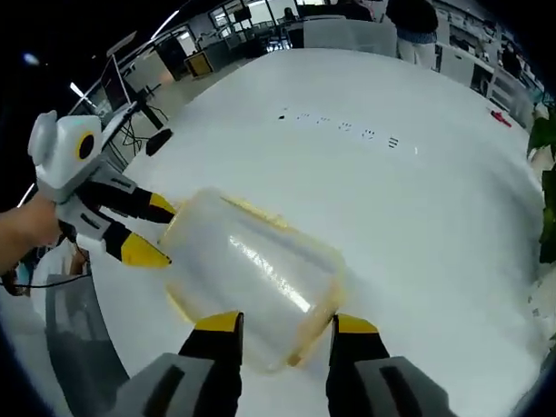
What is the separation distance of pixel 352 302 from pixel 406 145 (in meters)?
0.250

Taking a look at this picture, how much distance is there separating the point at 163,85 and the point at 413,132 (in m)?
7.303

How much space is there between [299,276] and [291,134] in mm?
238

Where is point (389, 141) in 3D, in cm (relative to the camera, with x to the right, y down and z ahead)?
(17.8, -11.2, 25.8)

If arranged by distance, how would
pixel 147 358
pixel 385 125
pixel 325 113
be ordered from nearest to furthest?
pixel 147 358
pixel 385 125
pixel 325 113

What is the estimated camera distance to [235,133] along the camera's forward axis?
1.208ft

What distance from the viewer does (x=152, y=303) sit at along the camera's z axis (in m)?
0.227

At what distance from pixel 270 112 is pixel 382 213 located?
309mm

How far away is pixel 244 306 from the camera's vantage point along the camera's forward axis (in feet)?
0.593

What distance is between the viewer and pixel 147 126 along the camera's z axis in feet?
7.547

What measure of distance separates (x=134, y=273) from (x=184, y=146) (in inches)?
12.08

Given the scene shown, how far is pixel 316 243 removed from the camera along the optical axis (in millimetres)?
207

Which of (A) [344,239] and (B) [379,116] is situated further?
(B) [379,116]

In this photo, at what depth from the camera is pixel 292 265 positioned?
19.5 cm

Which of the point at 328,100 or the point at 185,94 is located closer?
the point at 328,100

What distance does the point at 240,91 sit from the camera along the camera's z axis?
0.498 meters

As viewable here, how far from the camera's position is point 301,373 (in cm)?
14.1

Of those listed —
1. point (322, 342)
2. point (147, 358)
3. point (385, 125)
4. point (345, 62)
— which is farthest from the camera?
point (345, 62)

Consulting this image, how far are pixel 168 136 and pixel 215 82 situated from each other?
3.441 meters

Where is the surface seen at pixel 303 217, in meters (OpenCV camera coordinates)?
(0.031, 0.011, 0.231)

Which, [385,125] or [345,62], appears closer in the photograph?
[385,125]

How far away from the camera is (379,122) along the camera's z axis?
0.285 meters

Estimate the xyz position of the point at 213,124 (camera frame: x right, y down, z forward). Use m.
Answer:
(-0.157, -0.207, 0.420)
